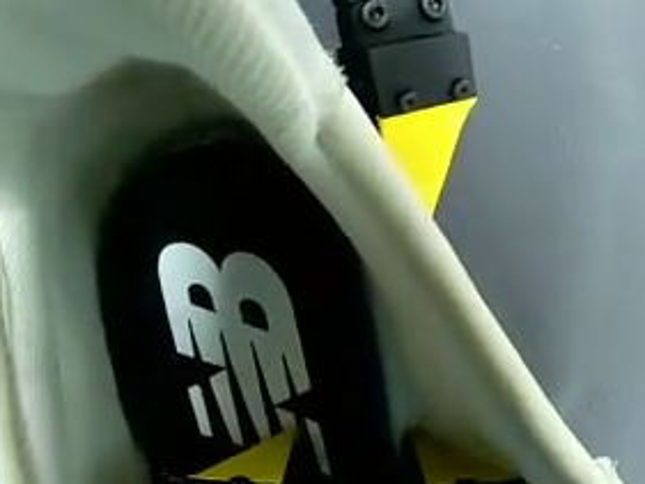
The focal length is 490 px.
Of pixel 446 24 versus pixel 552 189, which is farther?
pixel 552 189

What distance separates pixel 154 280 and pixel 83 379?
26mm

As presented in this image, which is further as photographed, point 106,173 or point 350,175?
point 106,173

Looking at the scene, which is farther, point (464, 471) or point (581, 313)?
point (581, 313)

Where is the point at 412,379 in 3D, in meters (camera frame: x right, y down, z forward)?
(0.017, 0.027, 0.091)

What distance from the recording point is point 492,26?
15.2 centimetres

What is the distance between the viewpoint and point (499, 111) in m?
0.148

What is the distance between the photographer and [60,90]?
0.213 feet

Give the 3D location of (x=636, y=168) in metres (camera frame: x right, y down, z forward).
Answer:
(0.112, -0.027, 0.146)

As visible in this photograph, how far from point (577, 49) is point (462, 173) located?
0.235 feet

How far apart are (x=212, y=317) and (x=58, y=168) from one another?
0.147 feet

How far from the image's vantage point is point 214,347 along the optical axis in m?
0.101

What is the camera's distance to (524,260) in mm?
141

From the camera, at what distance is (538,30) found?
15.2 cm

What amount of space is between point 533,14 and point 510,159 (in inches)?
2.39

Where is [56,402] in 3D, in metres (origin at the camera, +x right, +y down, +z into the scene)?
(-0.049, 0.029, 0.076)

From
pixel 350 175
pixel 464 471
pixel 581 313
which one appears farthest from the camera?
pixel 581 313

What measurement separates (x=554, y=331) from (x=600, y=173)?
57 millimetres

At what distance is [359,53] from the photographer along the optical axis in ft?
0.271

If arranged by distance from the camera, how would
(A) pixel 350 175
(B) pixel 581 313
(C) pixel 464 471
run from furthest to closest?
1. (B) pixel 581 313
2. (C) pixel 464 471
3. (A) pixel 350 175

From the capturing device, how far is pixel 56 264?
0.261 ft

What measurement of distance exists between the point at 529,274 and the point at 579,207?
1.17 inches

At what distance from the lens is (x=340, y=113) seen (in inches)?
2.34
